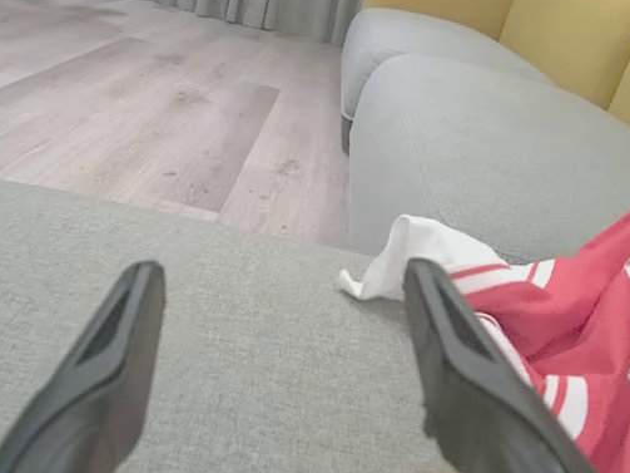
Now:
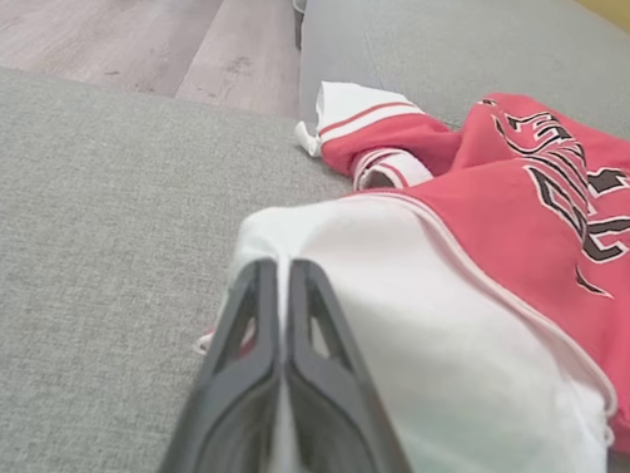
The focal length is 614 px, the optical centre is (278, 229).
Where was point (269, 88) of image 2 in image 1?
[317, 191]
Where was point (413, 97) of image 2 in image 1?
[476, 231]
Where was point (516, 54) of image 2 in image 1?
[567, 183]
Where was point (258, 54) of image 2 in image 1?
[307, 157]
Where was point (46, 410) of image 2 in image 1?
out of view
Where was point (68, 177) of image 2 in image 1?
[172, 326]
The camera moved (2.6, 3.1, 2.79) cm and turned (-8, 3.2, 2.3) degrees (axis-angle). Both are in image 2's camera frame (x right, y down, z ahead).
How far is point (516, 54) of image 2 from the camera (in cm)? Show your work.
In image 1: (567, 183)
Lens distortion: small
Without the rotation = (567, 183) rotated by (8, -3.2, -2.3) degrees = (528, 87)
Shift in y = 87 − 54 = 33 px
Pixels from centre = 87 − 229 = -142 px
Depth = (focal length × move down − pixels from centre × move ahead) / shift = (614 × 3.1 − (-142) × 2.79) / 33 = (1903.4 − (-396.18)) / 33 = 2299.58 / 33 = 69.7 cm
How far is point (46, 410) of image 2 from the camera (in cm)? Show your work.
In image 1: out of view, so can't triangulate
Estimated depth ≈ 17.2 cm
